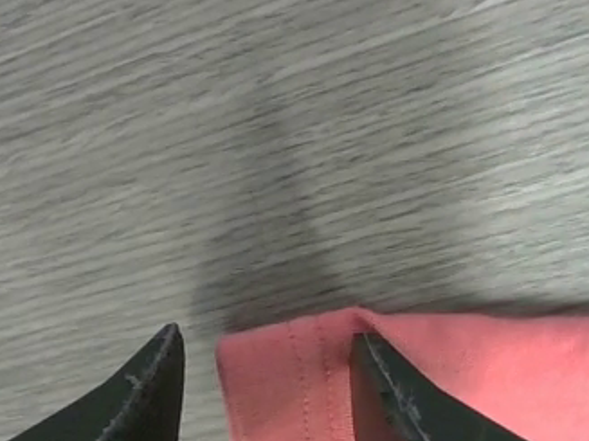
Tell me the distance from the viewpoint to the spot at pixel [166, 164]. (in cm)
15.1cm.
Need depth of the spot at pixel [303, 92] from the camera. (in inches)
5.6in.
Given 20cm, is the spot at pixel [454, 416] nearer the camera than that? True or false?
True.
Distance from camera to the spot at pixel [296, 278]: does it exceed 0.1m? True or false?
True.
